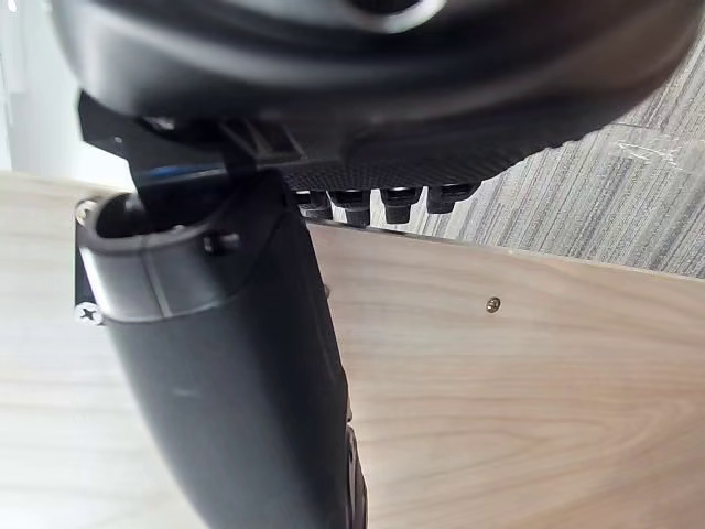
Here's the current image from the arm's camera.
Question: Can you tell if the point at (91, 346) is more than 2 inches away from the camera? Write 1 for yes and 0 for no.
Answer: 1

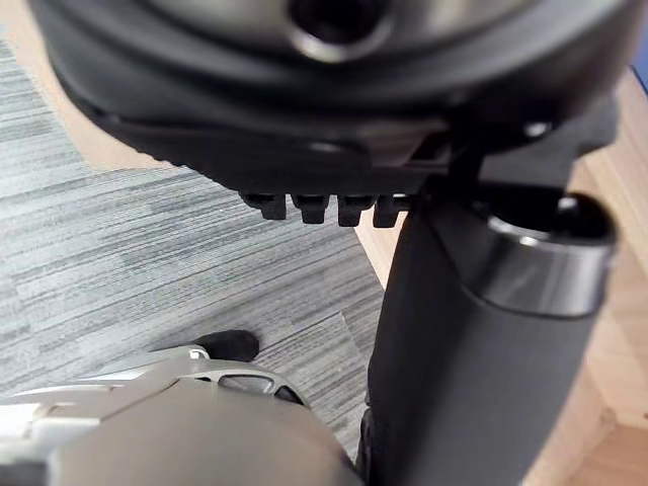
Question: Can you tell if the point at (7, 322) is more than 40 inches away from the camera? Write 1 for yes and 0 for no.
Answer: 0

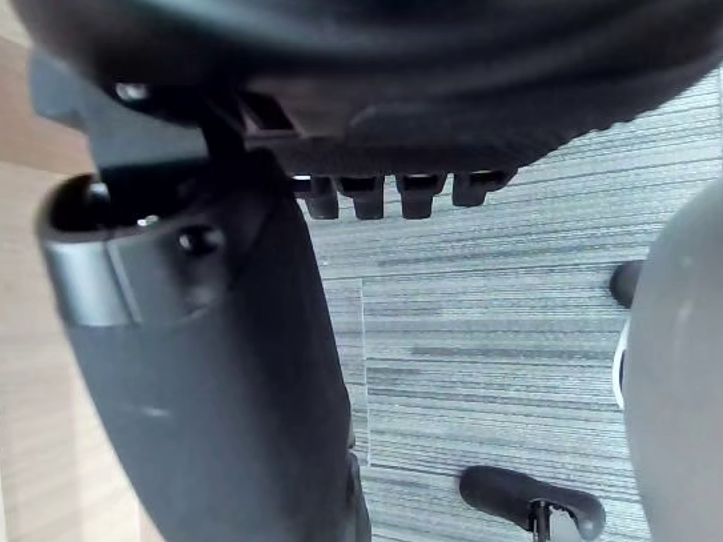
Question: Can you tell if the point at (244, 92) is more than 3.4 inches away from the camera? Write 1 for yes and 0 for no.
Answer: 0

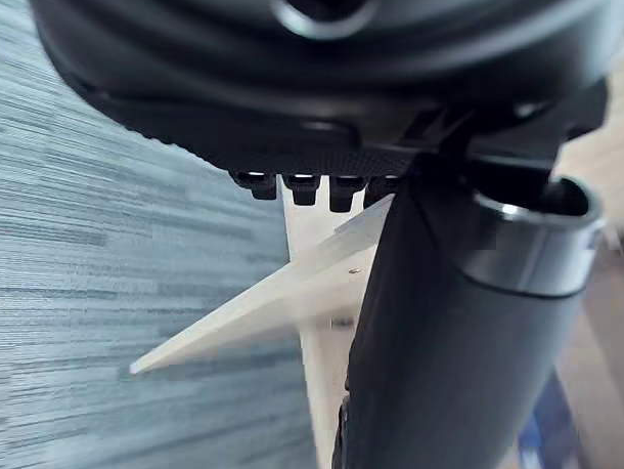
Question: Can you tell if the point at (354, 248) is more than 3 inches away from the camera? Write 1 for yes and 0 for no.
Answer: 1

